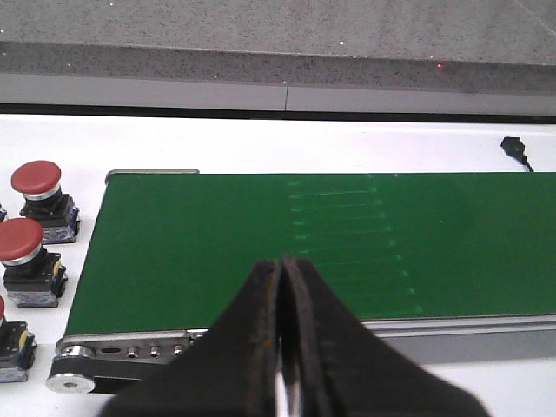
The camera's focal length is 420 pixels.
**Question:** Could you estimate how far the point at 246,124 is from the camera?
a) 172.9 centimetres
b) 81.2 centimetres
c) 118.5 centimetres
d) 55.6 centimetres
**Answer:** d

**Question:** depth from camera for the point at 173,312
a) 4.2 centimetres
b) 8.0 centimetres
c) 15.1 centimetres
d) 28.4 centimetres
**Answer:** d

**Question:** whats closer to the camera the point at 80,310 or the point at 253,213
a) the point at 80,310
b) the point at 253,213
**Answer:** a

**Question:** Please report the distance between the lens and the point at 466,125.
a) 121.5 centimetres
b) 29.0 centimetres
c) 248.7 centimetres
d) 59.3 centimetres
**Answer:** d

